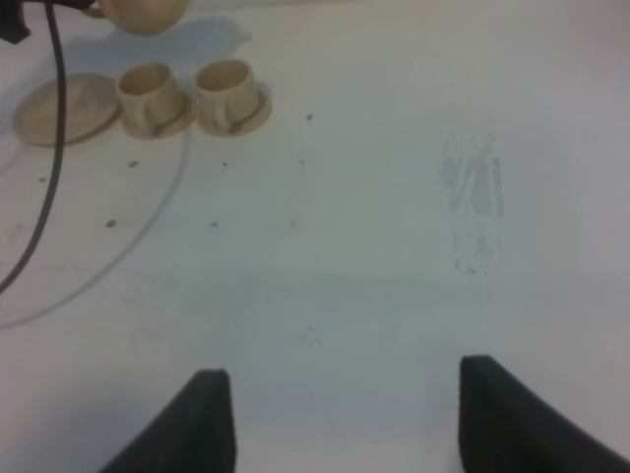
Is the spot at pixel column 586, row 120 or is the spot at pixel column 520, row 307 the farther one from the camera?
spot at pixel column 586, row 120

From the camera, how far is the spot at pixel column 140, row 313, in cm? Leave out the unit.
41.7

Let me know the depth of the spot at pixel column 483, row 322. Report lengths in cm. Leave out the unit.
38.6

